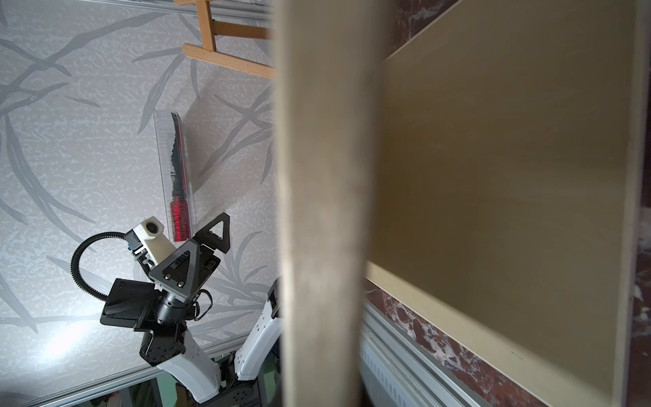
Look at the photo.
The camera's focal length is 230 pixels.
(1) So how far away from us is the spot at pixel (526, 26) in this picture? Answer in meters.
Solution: 0.157 m
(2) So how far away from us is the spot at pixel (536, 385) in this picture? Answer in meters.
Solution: 0.176 m
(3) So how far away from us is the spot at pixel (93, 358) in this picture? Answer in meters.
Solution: 0.681 m
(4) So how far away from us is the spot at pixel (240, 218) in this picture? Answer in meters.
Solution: 0.799 m
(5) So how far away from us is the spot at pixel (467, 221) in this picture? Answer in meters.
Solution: 0.212 m
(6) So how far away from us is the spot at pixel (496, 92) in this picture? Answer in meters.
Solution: 0.177 m
